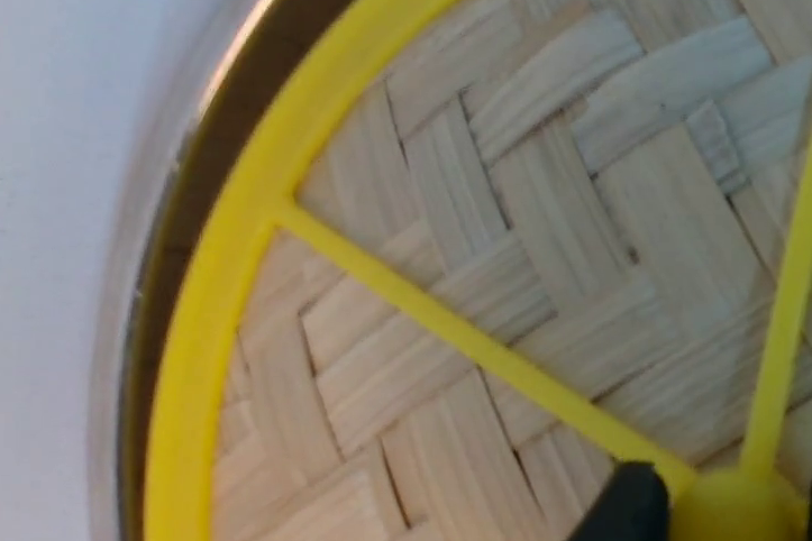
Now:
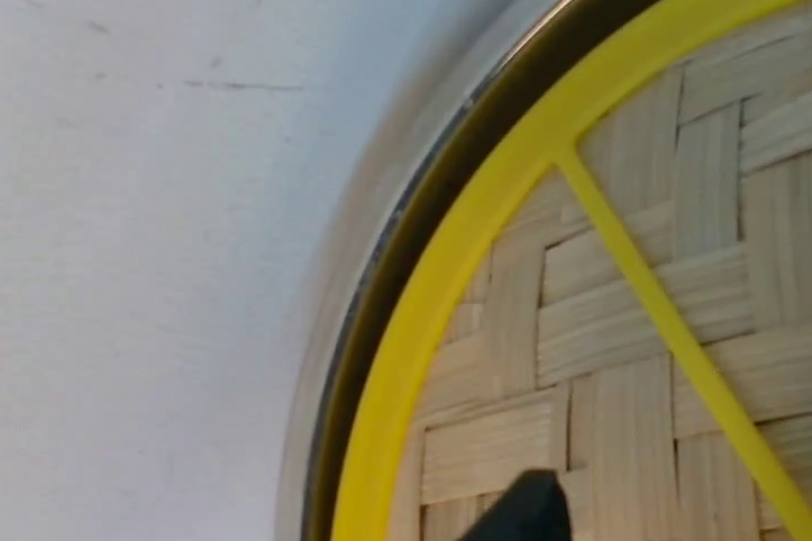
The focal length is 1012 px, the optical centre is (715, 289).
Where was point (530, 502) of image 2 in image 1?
on the gripper
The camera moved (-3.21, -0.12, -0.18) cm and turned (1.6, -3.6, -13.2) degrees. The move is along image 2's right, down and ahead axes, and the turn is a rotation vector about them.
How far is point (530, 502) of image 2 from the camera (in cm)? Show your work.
Match in image 1: it moves with the camera, so can't triangulate
Depth by eye ≈ 10.3 cm
